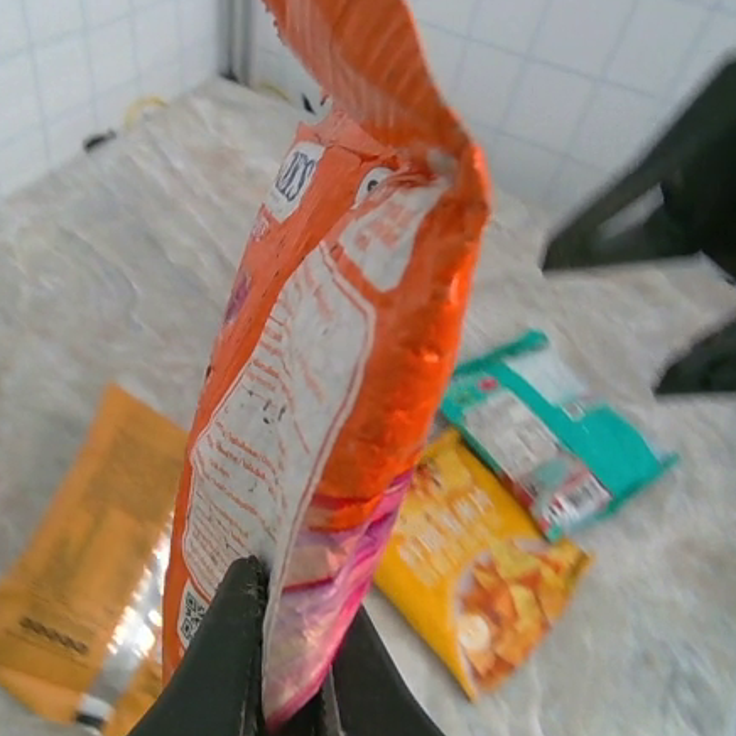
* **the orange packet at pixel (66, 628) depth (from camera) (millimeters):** 329
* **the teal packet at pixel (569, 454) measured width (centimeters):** 14.3
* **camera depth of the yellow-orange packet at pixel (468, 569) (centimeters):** 41.4
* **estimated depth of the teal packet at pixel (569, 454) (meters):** 0.464
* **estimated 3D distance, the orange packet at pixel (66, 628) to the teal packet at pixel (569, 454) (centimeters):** 34.6
